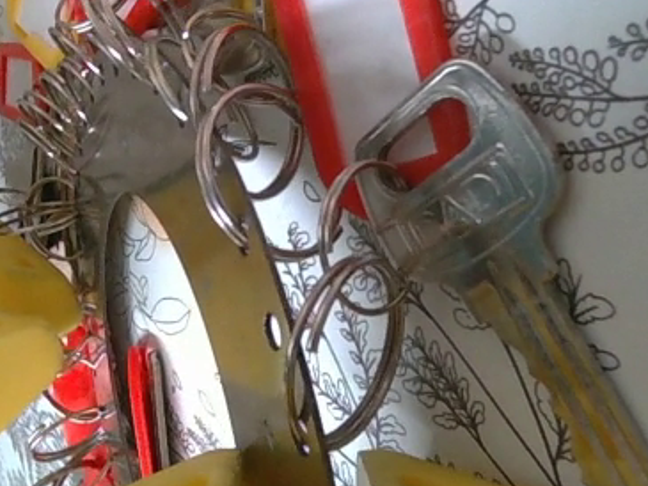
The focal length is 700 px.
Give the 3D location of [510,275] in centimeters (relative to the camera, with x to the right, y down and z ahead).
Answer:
(2.0, 0.4, 7.7)

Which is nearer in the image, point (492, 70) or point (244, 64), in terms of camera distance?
point (492, 70)

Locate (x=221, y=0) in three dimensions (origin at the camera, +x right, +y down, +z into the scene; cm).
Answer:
(-1.6, -3.7, 10.5)

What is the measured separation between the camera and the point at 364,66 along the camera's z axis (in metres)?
0.084

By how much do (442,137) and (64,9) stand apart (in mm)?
106

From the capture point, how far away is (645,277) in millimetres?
66

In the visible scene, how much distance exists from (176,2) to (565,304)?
0.083 m

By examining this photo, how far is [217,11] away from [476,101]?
4.8cm

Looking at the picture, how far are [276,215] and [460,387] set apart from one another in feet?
0.134

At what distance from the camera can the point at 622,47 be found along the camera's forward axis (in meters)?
0.063

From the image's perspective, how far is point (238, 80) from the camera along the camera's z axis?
101 mm

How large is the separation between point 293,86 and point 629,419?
0.058m

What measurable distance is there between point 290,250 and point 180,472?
38 mm

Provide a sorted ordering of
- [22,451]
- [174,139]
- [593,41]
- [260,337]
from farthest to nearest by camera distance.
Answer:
[22,451], [174,139], [260,337], [593,41]

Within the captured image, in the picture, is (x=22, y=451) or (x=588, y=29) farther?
(x=22, y=451)

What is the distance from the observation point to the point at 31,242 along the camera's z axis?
18.4 cm

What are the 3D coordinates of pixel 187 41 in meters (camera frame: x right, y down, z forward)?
(-0.021, -0.031, 0.106)

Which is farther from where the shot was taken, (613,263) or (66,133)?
(66,133)

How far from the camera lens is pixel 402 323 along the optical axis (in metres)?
0.091

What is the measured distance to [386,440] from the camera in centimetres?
10.2

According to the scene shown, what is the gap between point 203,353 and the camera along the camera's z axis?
0.469 ft

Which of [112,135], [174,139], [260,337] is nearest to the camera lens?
[260,337]

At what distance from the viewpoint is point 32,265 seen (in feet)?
0.578
